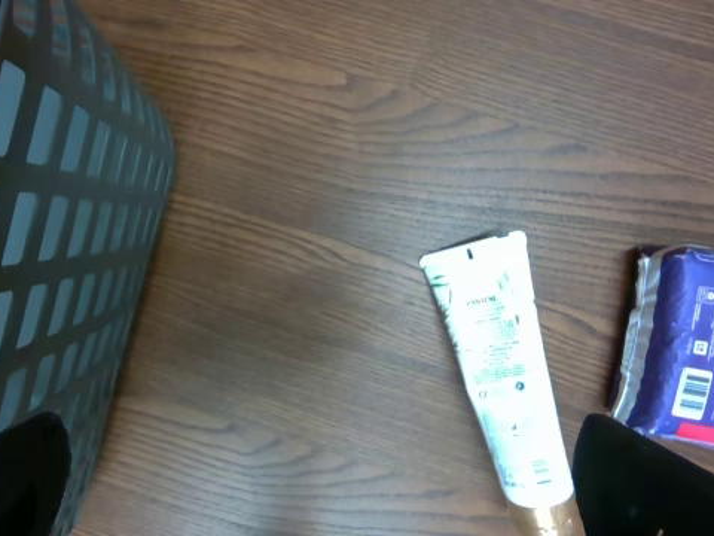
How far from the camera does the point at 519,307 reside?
0.343 metres

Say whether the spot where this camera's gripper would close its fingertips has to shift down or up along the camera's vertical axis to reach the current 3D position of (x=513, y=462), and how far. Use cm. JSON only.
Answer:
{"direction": "down", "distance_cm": 10.2}

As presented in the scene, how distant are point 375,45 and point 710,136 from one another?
0.257 metres

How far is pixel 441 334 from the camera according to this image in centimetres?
38.0

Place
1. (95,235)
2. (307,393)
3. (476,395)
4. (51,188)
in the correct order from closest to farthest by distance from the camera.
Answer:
1. (51,188)
2. (95,235)
3. (476,395)
4. (307,393)

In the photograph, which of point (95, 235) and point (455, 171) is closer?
point (95, 235)

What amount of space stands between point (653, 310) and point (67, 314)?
14.40 inches

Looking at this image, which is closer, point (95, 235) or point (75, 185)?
point (75, 185)

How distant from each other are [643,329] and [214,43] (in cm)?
37.8

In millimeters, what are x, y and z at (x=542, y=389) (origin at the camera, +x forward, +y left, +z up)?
(343, -126, -83)

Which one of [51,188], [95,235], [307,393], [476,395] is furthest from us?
[307,393]

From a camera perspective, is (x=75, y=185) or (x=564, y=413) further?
(x=564, y=413)

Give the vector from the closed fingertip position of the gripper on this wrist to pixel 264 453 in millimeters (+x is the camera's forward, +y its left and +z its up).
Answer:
(287, 65, -115)

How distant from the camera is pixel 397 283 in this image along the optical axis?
376 millimetres

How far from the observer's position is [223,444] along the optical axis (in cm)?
38.0

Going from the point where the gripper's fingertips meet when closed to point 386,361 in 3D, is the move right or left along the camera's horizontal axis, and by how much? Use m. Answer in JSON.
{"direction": "right", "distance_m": 0.031}

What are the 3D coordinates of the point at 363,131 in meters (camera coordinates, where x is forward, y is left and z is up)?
(0.368, -0.004, 0.103)

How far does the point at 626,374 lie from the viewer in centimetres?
36.9

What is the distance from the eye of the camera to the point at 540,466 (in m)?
0.342

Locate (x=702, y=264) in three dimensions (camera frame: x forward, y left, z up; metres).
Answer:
(0.333, -0.224, 0.002)

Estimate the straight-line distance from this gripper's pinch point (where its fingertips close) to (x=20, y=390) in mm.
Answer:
161

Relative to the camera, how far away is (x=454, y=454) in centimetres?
38.7

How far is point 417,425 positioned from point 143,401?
22.0 centimetres

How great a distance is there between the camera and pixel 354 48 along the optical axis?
36.4 cm

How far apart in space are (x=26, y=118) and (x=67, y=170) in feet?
0.122

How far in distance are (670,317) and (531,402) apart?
10.6 centimetres

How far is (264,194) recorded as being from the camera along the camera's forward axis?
1.207 feet
